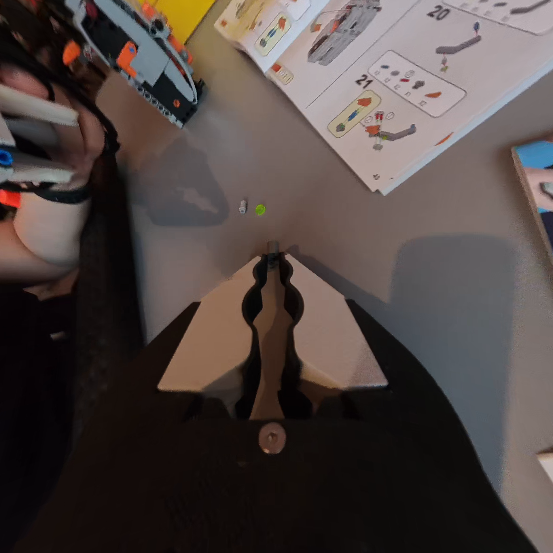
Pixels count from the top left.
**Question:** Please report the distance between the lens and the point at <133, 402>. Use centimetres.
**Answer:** 6.1

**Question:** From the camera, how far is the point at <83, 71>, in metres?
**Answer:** 3.178

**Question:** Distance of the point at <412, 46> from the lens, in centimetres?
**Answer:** 15.2

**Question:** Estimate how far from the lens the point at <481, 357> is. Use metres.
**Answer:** 0.102

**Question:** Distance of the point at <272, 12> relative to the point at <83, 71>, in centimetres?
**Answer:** 472.1

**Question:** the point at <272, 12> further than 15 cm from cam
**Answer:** yes

